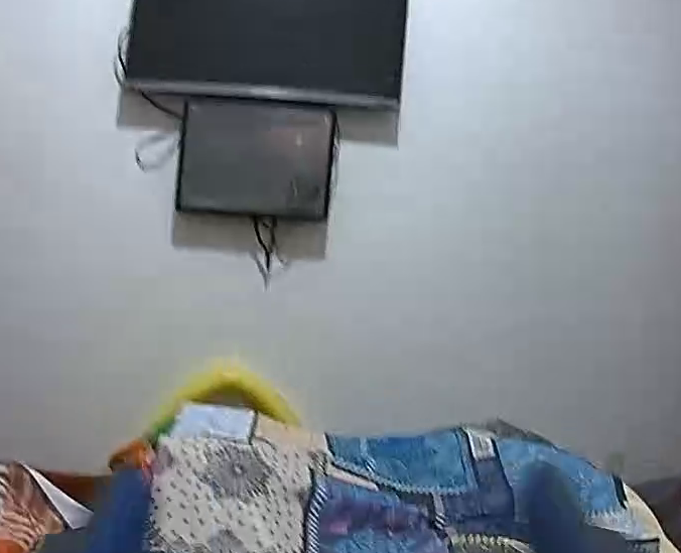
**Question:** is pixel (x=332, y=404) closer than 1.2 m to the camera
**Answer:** no

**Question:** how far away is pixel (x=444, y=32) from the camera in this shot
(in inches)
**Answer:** Pixel (x=444, y=32) sits about 65.0 in away.

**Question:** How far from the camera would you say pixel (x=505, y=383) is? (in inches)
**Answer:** Looks like 69.9 in.

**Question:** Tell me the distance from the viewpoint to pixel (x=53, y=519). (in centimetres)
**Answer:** The depth is 98.5 cm.

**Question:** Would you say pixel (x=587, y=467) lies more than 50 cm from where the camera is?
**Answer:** yes

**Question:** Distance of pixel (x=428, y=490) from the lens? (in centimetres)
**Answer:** Looks like 95.3 cm.

